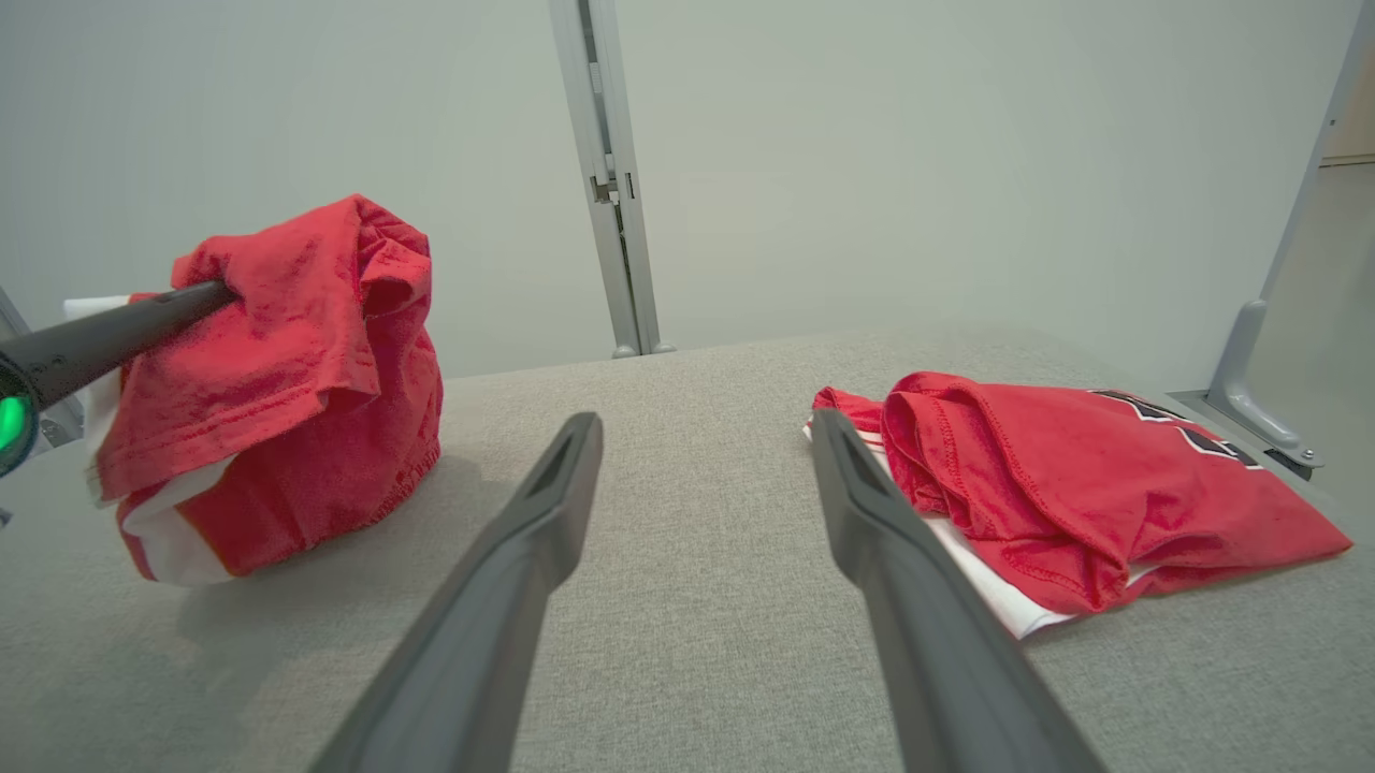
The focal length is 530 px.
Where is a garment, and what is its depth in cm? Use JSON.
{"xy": [290, 354], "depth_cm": 21.0}
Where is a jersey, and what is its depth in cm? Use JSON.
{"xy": [1075, 482], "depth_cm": 25.7}
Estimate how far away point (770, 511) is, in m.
0.302
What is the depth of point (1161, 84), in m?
0.677
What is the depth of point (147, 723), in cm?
22.5
